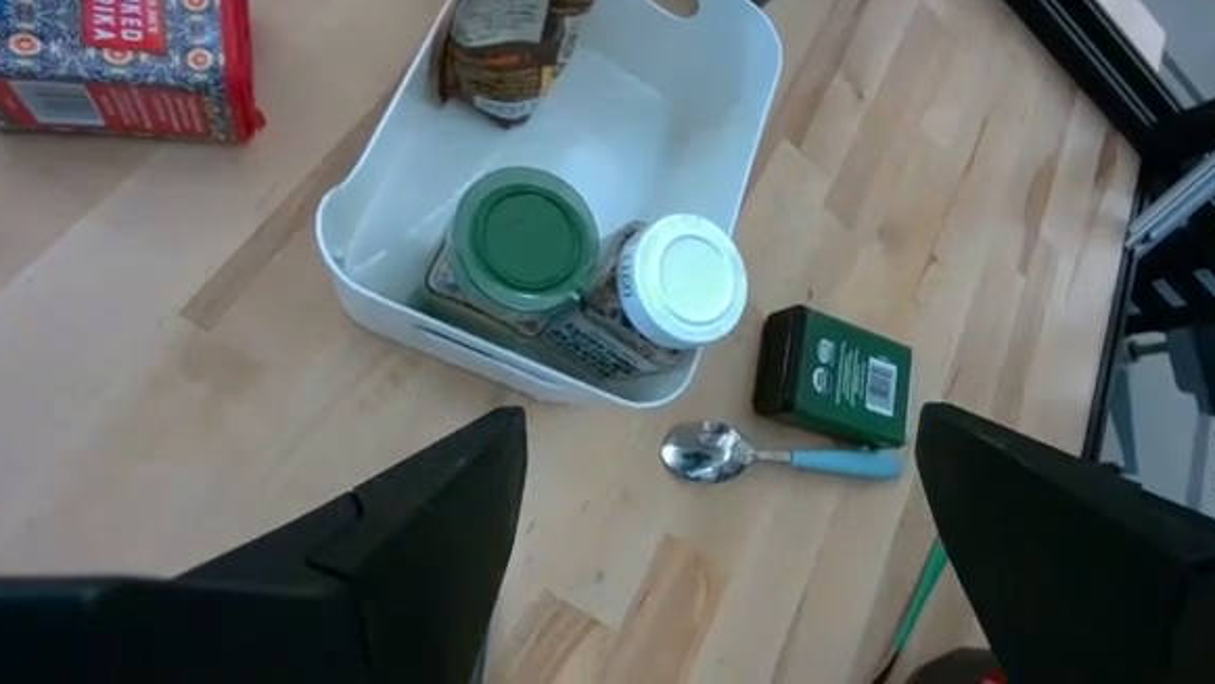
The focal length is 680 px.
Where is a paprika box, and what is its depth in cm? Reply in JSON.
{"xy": [120, 42], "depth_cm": 21.8}
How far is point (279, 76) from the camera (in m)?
0.28
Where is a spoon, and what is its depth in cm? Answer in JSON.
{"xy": [709, 452], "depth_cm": 33.3}
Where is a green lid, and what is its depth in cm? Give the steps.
Position in the image: (523, 226)
Edge pixels: (454, 239), (597, 239)
Span in pixels = 597 − 454 = 143 px
Real span ≈ 4.2 cm
Depth = focal length × real span ÷ span in pixels = 680 × 4.2 ÷ 143 = 20.0 cm
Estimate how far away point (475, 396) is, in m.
0.29
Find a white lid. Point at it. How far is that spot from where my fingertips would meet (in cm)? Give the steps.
Where the fingertips would meet: at (725, 432), depth ≈ 11.0 cm
White lid: at (682, 266), depth ≈ 22.3 cm
Forward = object depth − fingertip depth = 22.3 − 11.0 = 11.3 cm
Right of the fingertips ≈ -0.4 cm
Down from the fingertips ≈ -3.4 cm
Straight-line distance = √(forward² + right² + down²) = √(11.3² + (-0.4)² + (-3.4)²) = 11.8 cm
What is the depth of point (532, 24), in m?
0.27
